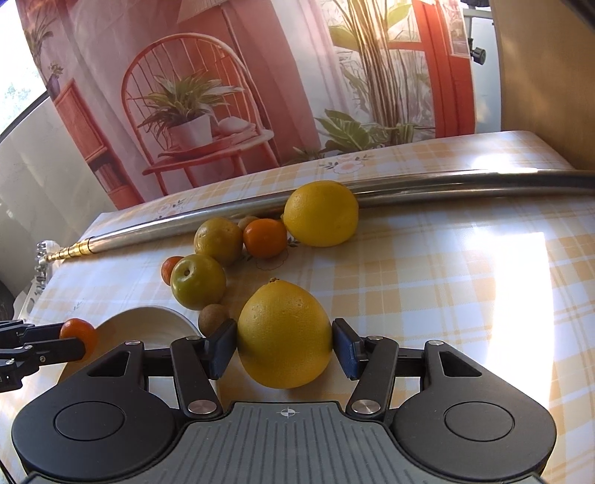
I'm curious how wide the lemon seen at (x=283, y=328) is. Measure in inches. 1.7 inches
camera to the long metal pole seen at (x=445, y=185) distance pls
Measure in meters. 0.216 meters
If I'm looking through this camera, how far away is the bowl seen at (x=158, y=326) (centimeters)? 21.3 centimeters
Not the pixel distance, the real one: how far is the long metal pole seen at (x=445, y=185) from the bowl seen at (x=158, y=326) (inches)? 11.1 inches
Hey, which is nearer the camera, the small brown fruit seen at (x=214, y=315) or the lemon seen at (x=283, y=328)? the lemon
